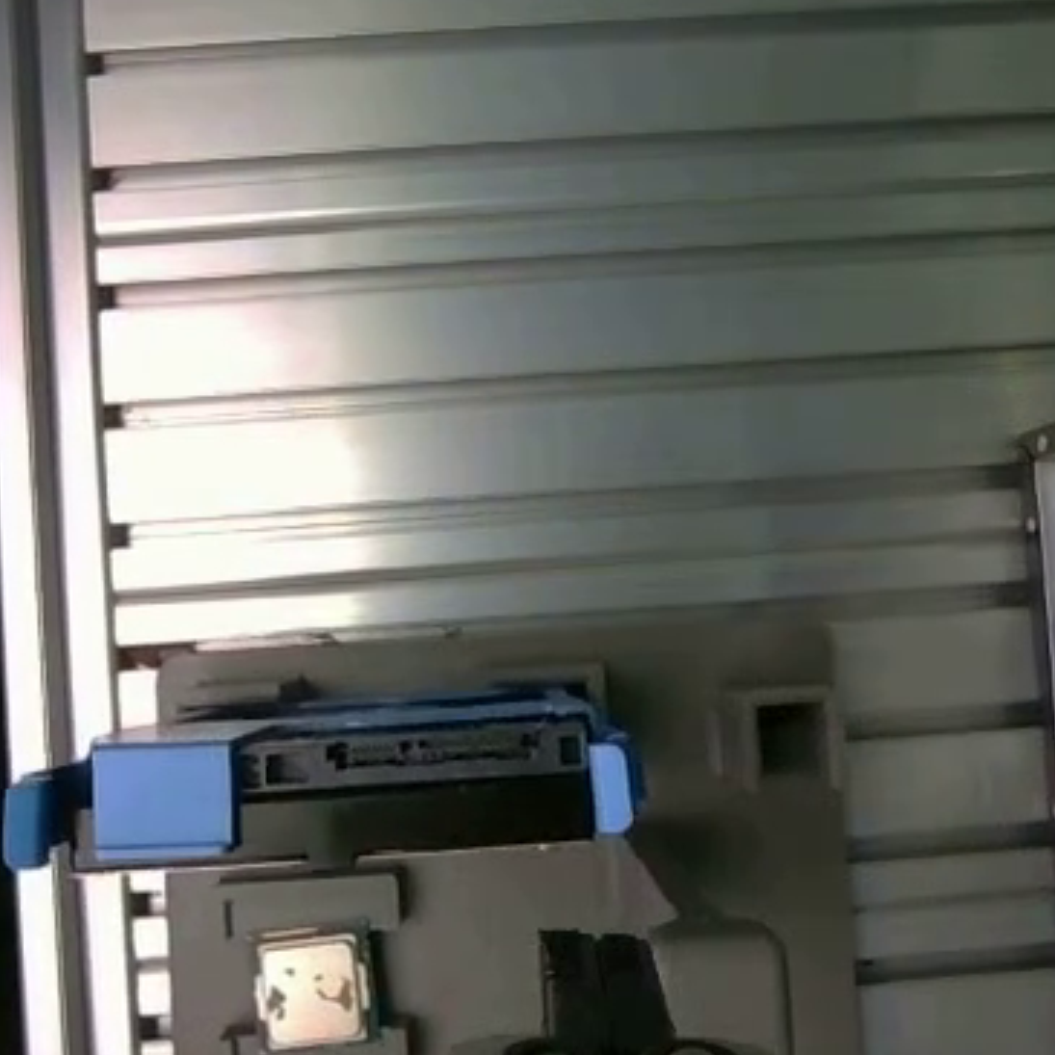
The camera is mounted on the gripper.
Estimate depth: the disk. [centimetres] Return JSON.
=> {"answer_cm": 21.7}
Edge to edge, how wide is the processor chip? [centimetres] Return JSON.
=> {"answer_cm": 3.4}
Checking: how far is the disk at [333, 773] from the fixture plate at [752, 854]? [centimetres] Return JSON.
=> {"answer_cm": 19.4}
